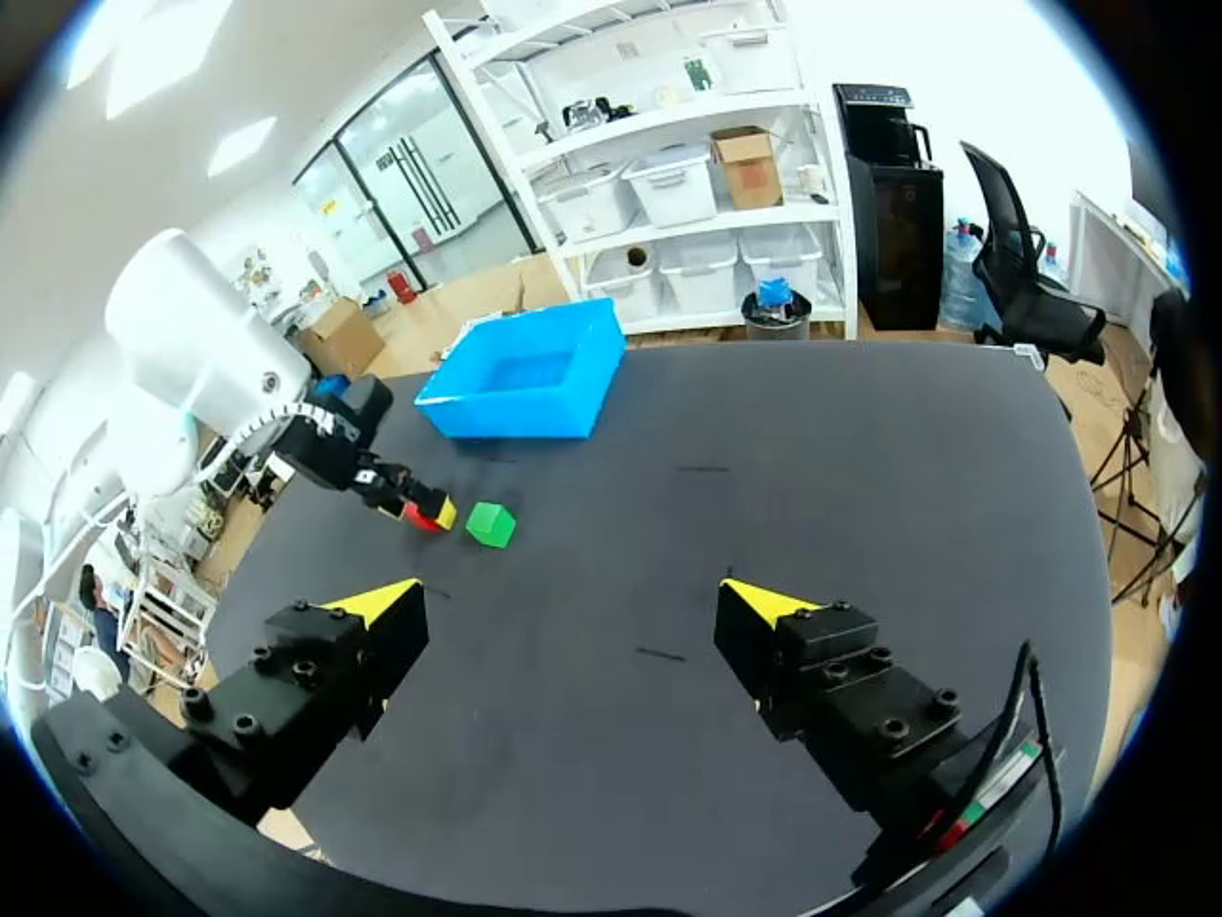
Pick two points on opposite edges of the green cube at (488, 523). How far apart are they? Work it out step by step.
True size: about 4.4 cm
Opposite edges: (470, 514), (513, 535)
Size in pixels = sqrt((513 - 470)^2 + (535 - 514)^2) = 48 px
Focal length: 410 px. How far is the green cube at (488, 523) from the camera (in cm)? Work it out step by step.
Depth = focal length * true size / size in pixels = 410 * 4.4 / 48 = 37.6 cm
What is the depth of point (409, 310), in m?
3.58
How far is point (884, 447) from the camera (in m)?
0.27
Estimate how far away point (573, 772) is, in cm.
20.4
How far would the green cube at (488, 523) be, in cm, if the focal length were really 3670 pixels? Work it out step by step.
Depth = focal length * true size / size in pixels = 3670 * 4.4 / 48 = 336.4 cm
